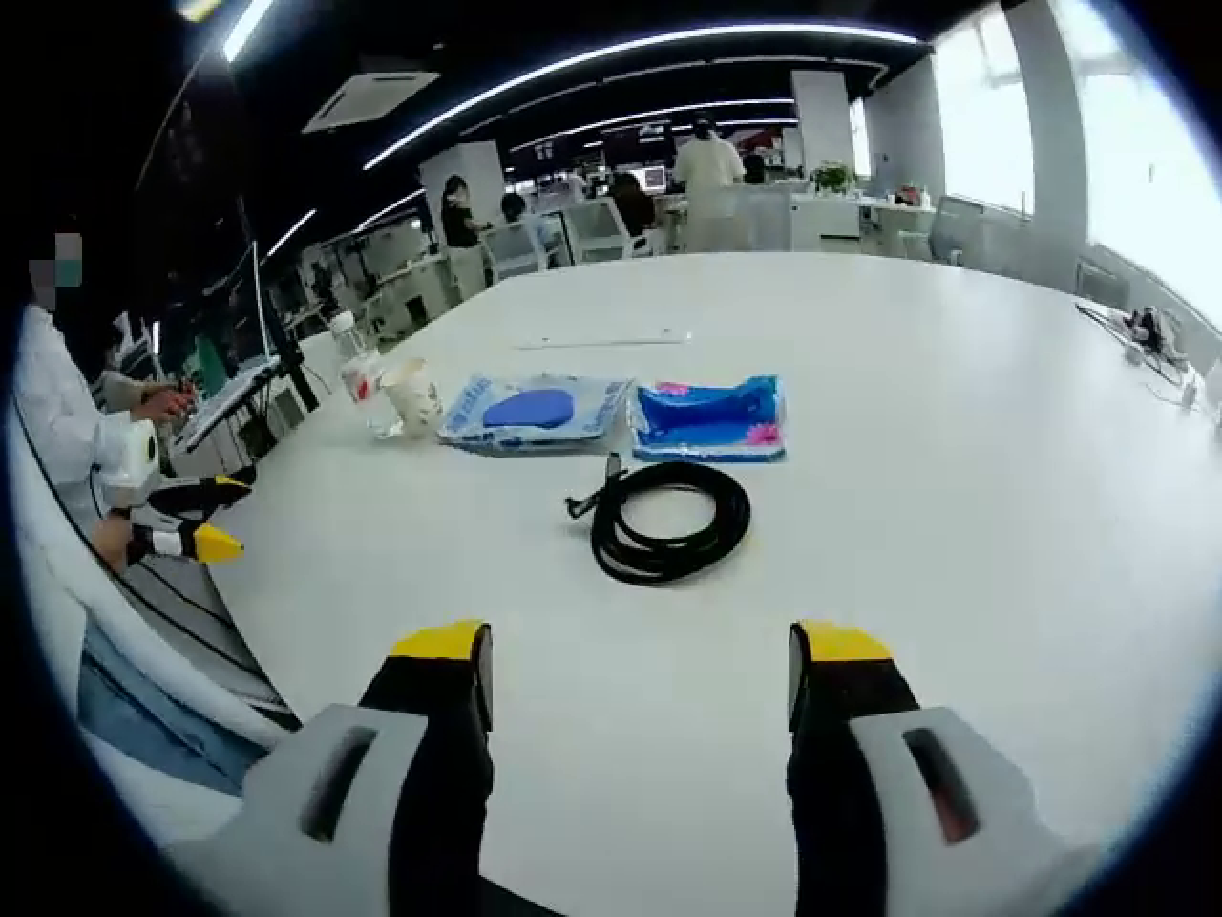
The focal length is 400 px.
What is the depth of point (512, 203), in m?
2.71
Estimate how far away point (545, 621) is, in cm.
23.1
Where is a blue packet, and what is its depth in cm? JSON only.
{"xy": [709, 417], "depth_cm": 35.1}
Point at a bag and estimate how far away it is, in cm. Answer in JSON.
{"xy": [535, 409], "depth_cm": 41.4}
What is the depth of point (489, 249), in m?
2.86
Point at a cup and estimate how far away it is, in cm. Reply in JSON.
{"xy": [413, 398], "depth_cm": 41.9}
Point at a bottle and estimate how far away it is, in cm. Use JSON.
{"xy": [359, 384], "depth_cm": 41.7}
